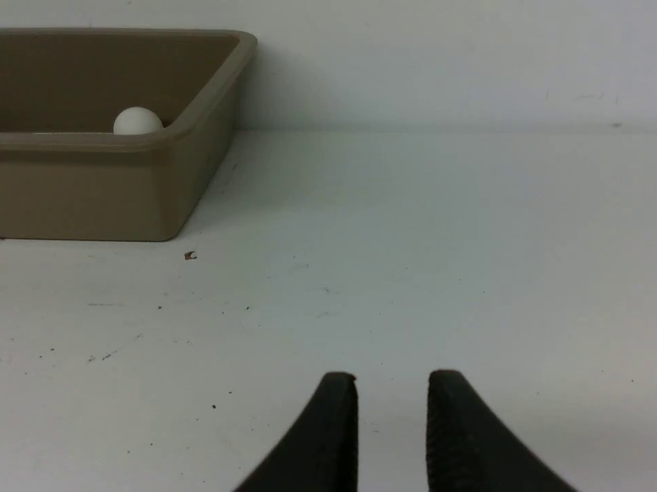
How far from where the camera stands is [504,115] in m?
0.579

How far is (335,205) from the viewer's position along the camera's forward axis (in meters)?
0.486

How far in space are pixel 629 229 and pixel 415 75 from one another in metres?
0.236

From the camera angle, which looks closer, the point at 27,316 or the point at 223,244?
the point at 27,316

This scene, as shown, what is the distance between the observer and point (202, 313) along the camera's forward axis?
1.265 feet

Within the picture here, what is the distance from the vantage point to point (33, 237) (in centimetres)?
45.4

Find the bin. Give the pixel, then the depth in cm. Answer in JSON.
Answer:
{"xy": [58, 190], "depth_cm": 41.5}

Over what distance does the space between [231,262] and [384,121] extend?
9.55 inches

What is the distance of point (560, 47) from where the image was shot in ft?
1.762

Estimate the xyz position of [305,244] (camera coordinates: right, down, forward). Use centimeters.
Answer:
(-1.6, -0.1, 44.2)

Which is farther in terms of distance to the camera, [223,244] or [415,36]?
[415,36]

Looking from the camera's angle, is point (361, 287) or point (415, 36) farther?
point (415, 36)

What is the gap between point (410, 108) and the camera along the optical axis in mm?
584

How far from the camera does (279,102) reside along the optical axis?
23.38 inches

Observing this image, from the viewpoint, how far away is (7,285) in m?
0.418

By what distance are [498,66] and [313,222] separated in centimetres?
23.4

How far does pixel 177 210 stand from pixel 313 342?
0.147m

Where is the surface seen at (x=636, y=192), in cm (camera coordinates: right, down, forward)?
(24.6, -4.3, 48.4)
